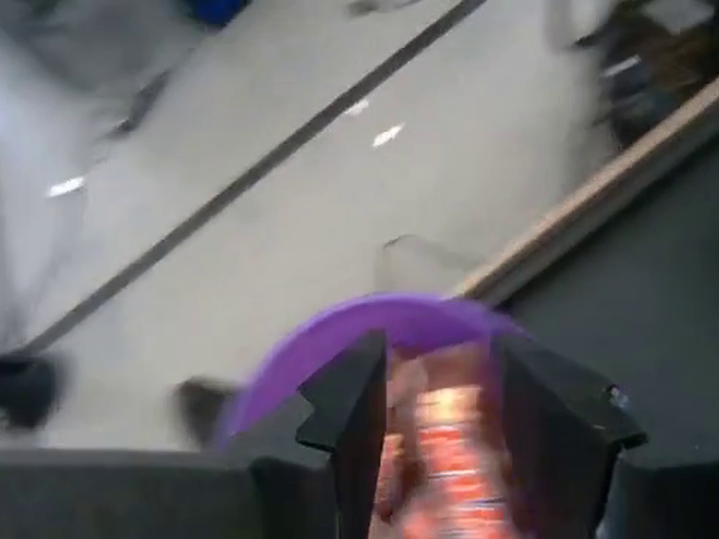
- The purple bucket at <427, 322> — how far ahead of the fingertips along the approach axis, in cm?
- Around 8.4 cm forward.
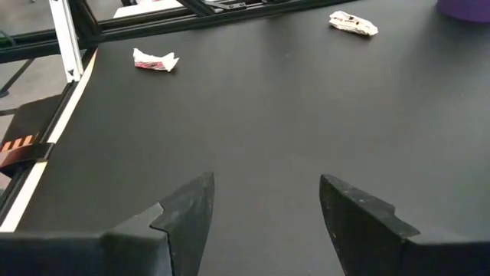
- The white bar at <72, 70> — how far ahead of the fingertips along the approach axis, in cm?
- Around 31.9 cm forward.
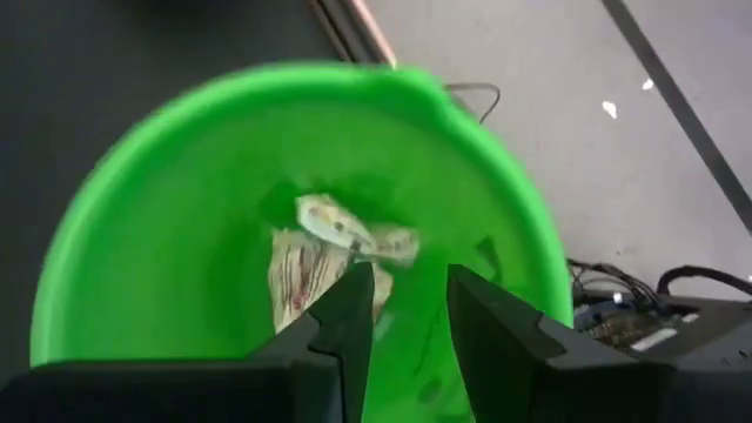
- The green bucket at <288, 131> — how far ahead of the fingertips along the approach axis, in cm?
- Around 5.7 cm forward.
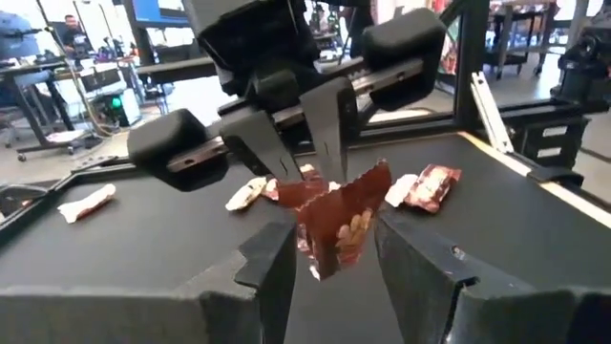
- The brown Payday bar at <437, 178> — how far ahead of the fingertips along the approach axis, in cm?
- Around 26.6 cm forward.
